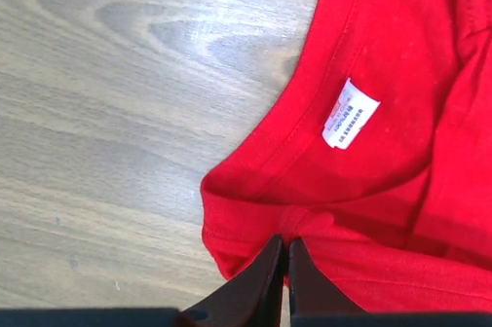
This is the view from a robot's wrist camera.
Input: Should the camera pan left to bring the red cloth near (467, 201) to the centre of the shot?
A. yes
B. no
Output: B.
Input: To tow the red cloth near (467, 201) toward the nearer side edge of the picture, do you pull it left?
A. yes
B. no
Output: B.
